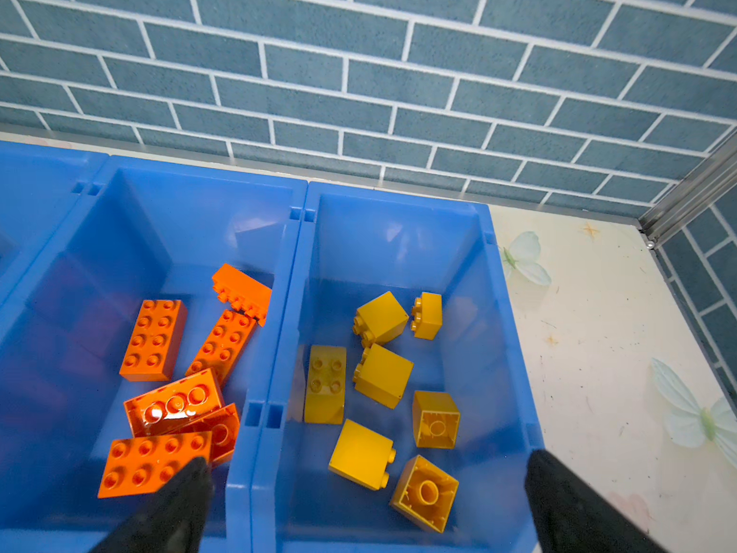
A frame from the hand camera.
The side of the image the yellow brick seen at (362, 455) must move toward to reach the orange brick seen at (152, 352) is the left.
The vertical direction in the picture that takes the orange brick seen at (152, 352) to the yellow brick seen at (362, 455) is down.
